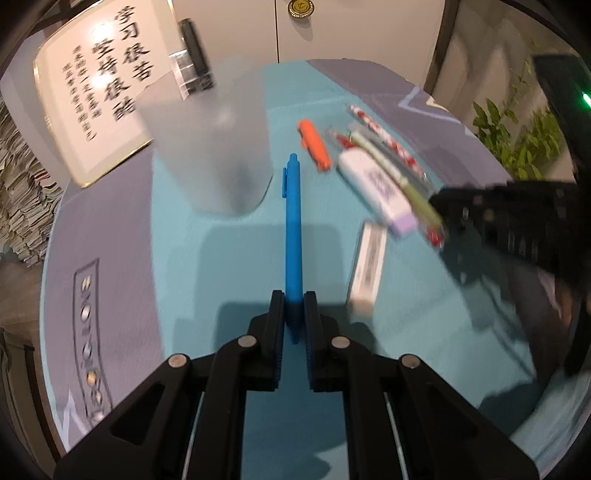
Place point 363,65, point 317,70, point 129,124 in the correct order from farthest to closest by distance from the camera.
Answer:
1. point 363,65
2. point 317,70
3. point 129,124

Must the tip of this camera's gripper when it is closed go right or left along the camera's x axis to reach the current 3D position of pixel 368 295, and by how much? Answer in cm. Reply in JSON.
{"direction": "right", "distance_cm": 4.0}

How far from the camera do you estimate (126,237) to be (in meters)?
0.15

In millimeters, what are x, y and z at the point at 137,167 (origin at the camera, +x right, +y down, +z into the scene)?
(-169, -79, 189)

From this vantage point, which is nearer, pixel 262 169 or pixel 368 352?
pixel 368 352

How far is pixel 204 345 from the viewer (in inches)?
4.48

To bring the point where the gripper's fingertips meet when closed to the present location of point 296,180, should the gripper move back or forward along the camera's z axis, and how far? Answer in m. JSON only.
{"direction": "forward", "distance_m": 0.029}

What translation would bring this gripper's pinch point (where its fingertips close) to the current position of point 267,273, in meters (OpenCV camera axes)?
(-0.018, -0.015, 0.006)

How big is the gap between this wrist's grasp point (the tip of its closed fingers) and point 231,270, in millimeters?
44

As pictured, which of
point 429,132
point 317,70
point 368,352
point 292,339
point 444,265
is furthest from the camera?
point 317,70

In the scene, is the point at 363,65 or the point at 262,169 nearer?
the point at 262,169

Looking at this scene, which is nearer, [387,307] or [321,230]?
[387,307]

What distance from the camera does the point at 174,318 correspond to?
121 mm

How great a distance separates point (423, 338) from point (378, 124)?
7.87 inches

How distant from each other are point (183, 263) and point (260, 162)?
8.5 centimetres

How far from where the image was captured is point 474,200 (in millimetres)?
112

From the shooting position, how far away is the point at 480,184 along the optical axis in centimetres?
17.6

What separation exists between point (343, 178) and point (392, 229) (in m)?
0.06

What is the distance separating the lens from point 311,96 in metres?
0.24

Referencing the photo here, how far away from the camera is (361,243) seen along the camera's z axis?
5.29 inches

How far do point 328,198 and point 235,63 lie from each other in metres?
0.12

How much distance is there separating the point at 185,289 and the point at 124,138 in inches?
7.93

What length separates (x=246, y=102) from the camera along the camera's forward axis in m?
0.09

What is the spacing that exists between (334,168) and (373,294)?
4.22 inches

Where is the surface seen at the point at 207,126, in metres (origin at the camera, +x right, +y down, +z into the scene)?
(-0.041, -0.052, 0.088)

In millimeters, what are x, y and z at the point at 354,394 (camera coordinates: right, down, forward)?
(17, 45, 54)

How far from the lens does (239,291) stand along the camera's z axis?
0.428 ft
